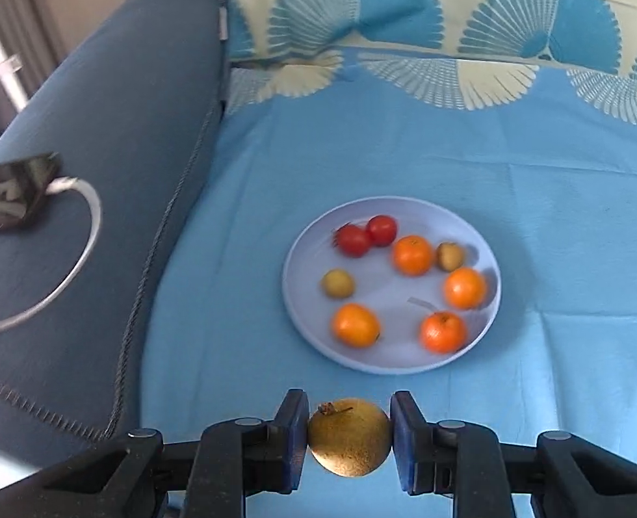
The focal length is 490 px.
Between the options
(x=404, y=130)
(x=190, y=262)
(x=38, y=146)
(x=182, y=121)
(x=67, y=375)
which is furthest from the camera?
(x=404, y=130)

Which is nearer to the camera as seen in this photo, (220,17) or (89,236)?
(89,236)

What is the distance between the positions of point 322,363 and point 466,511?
341 mm

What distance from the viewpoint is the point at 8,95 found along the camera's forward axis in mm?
710

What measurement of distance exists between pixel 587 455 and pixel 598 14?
0.757m

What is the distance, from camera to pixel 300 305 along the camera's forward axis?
42.7 cm

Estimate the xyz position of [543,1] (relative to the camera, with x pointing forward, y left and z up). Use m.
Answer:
(0.591, -0.325, 0.390)

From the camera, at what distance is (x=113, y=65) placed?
481mm

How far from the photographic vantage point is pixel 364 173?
0.549 meters

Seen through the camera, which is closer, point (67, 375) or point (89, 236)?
point (67, 375)

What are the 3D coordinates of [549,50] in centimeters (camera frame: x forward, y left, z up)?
(64.0, -35.1, 33.0)

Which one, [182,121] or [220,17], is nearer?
[182,121]

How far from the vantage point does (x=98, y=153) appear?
40.3 cm

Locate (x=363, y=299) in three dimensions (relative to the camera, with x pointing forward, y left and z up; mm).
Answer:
(440, -40, -37)

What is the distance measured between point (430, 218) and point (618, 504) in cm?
43.3

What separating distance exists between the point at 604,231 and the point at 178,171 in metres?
0.477

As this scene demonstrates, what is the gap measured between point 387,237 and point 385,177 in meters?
0.106

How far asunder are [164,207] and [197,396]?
203 millimetres

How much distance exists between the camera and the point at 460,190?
523 millimetres

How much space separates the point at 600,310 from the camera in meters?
0.408

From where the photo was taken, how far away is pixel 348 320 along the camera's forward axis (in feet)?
1.302

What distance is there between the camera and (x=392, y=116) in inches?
24.08

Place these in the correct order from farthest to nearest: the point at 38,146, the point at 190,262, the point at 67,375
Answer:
the point at 190,262 → the point at 38,146 → the point at 67,375
